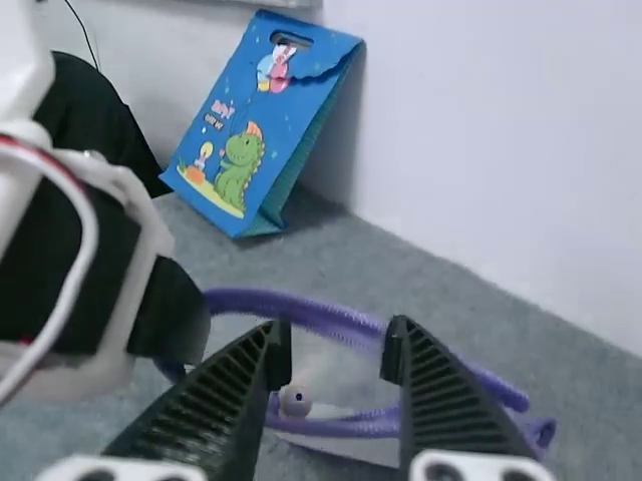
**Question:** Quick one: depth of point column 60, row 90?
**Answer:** 69.5 centimeters

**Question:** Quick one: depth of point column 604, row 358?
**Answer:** 39.9 centimeters

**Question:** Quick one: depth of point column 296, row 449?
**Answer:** 31.6 centimeters

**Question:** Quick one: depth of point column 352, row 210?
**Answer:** 60.5 centimeters

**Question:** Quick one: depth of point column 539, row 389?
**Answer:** 36.8 centimeters

